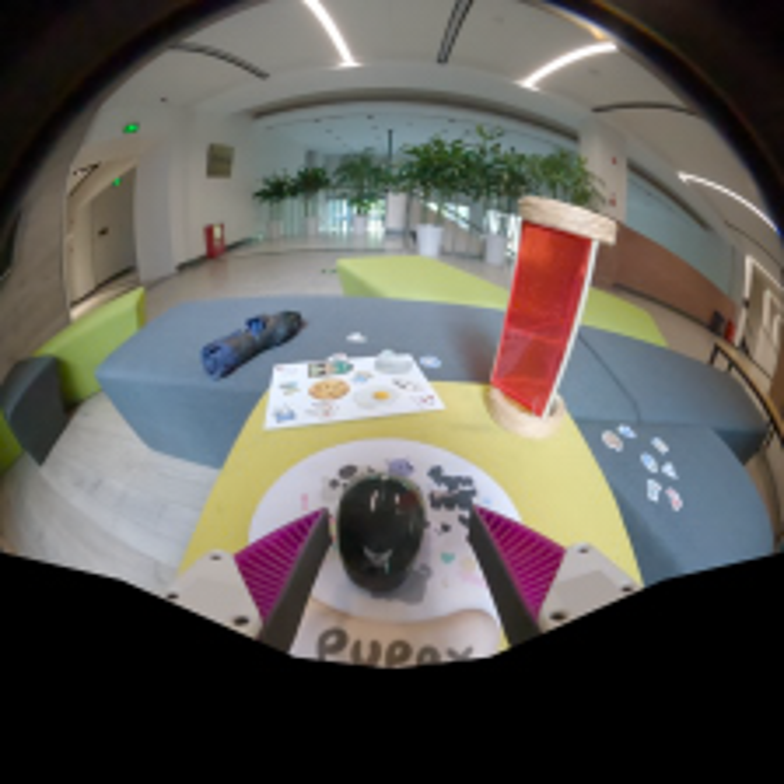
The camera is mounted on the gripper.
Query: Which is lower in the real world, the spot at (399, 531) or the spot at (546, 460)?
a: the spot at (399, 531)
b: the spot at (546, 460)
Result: b: the spot at (546, 460)
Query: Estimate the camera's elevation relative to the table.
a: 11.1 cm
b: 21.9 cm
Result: b: 21.9 cm
